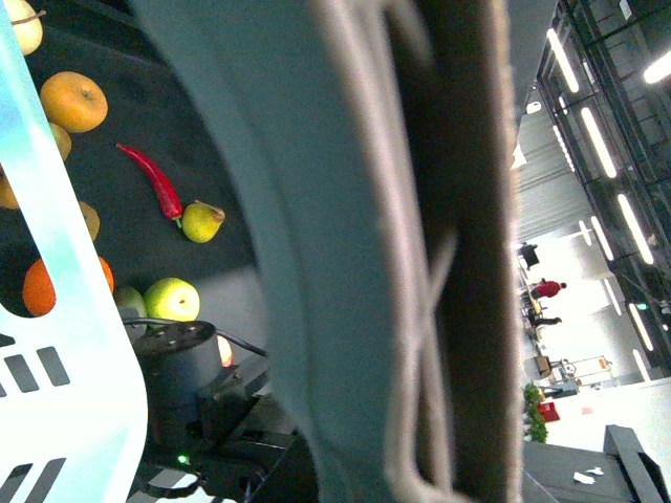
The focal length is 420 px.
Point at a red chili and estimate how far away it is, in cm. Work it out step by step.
Position in the image: (155, 181)
Endpoints: (130, 146), (178, 216)
Apparent size = sqrt((178 - 130)**2 + (216 - 146)**2) = 85 px
Real size ~ 13.9 cm
Distance from the camera = focal length * real size / apparent size = 420 * 13.9 / 85 = 68.7 cm
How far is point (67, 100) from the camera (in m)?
0.562
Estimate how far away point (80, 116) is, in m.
0.575
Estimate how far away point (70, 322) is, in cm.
20.3
